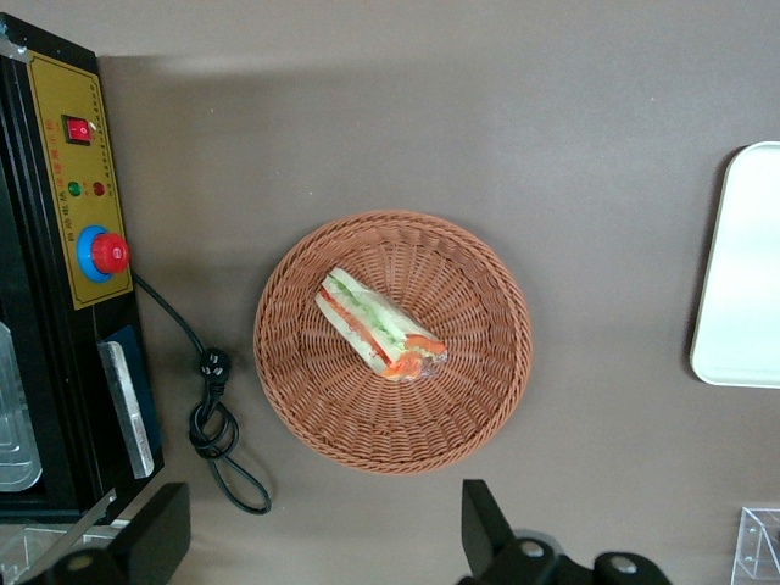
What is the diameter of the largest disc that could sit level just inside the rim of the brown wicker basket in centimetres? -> 27.0 centimeters
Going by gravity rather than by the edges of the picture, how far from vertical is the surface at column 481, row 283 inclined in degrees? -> 31 degrees
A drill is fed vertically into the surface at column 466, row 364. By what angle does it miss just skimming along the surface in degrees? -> 87 degrees
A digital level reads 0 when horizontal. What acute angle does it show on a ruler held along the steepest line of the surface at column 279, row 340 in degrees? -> 59 degrees
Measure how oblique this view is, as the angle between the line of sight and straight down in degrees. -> 12 degrees
